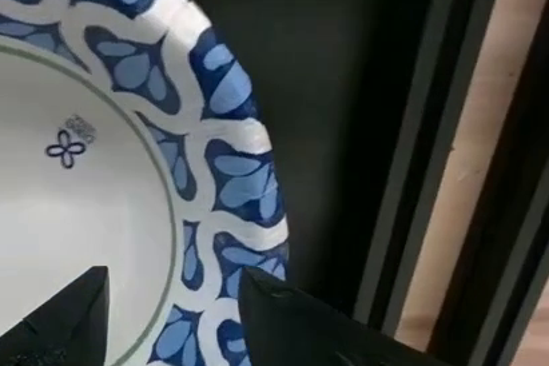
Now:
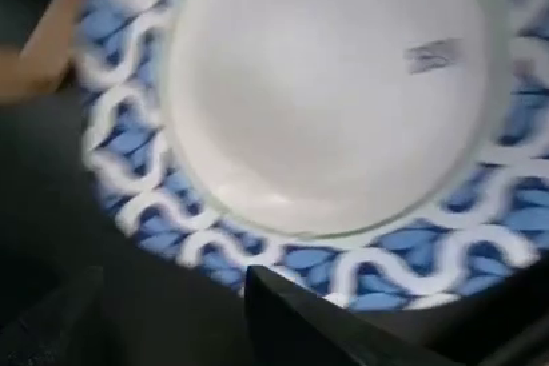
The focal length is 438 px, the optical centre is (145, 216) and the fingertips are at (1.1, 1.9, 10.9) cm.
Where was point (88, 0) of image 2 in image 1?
out of view
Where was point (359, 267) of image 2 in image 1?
out of view
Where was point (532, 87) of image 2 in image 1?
[164, 135]
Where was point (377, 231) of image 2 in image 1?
[149, 339]
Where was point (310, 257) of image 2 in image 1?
out of view
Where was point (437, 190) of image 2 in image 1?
[173, 264]
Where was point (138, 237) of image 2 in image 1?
out of view
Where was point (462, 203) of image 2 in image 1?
[194, 276]
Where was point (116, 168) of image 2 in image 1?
out of view
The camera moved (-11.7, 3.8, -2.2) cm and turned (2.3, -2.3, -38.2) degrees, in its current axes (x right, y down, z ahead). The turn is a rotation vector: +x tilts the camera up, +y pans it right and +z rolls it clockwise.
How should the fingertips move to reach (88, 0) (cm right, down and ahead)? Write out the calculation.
Match in image 1: out of view, so can't triangulate
Estimated depth ≈ 15.2 cm
Right of the camera = (x - centre x) × depth / focal length = (88 - 145) × 15.2 / 438 = -2.0 cm
Down from the camera = (y - centre y) × depth / focal length = (0 - 216) × 15.2 / 438 = -7.5 cm
From the fingertips = (right, down, depth) - fingertips = (-2.0, -7.5, 15.2) - (1.1, 1.9, 10.9) = (-3.1, -9.4, 4.3) cm
Between the fingers? no
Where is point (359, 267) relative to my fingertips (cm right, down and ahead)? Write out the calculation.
Match in image 1: out of view, so can't triangulate
Estimated depth ≈ 17.0 cm
Right of the camera = (x - centre x) × depth / focal length = (359 - 145) × 17.0 / 438 = 8.3 cm
Down from the camera = (y - centre y) × depth / focal length = (267 - 216) × 17.0 / 438 = 2.0 cm
From the fingertips = (right, down, depth) - fingertips = (8.3, 2.0, 17.0) - (1.1, 1.9, 10.9) = (7.2, 0.1, 6.1) cm
Between the fingers? no
